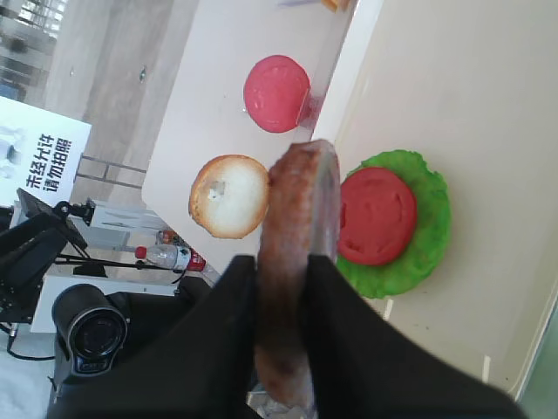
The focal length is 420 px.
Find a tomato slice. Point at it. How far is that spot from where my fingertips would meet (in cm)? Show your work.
Where the fingertips would meet: at (280, 282), depth ≈ 12.2 cm
Tomato slice: at (378, 204), depth ≈ 34.1 cm
Forward = object depth − fingertip depth = 34.1 − 12.2 = 21.9 cm
Right of the fingertips ≈ 7.8 cm
Down from the fingertips ≈ -1.8 cm
Straight-line distance = √(forward² + right² + down²) = √(21.9² + 7.8² + (-1.8)²) = 23.3 cm
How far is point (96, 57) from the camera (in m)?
4.473
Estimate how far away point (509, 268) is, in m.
0.284
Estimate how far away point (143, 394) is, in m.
0.057
